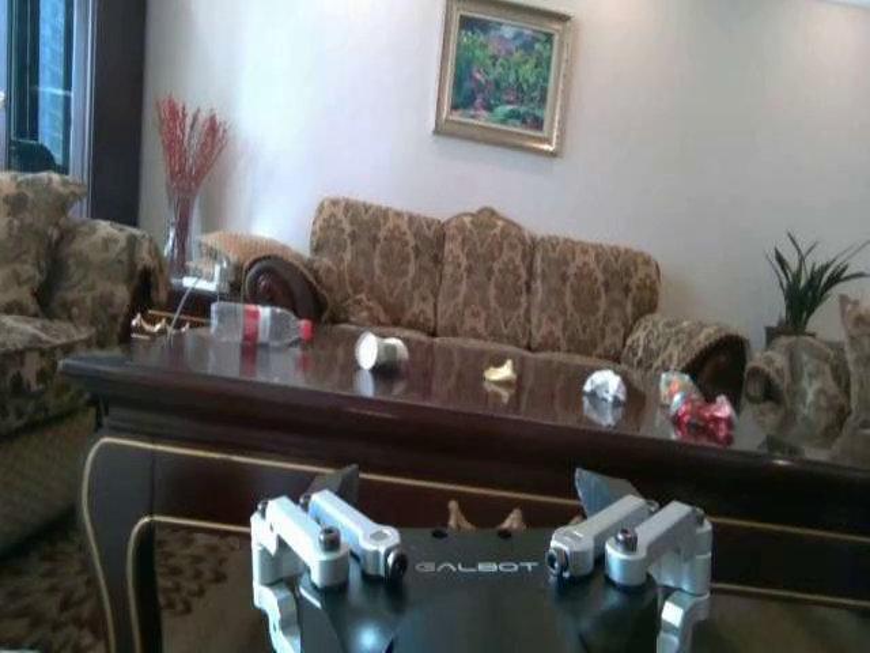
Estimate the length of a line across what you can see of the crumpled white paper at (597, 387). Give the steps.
Physical span ≈ 8.8 cm
Edge pixels: (583, 387), (625, 387)
Span in pixels = 625 − 583 = 42 px
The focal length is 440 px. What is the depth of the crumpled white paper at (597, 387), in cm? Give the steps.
Distance = focal length × physical span ÷ span in pixels = 440 × 8.8 ÷ 42 = 92.2 cm
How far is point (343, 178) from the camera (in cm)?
277.2
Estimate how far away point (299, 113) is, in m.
2.742
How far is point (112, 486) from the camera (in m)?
0.720
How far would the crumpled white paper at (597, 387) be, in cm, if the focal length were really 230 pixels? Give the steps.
Distance = focal length × physical span ÷ span in pixels = 230 × 8.8 ÷ 42 = 48.2 cm
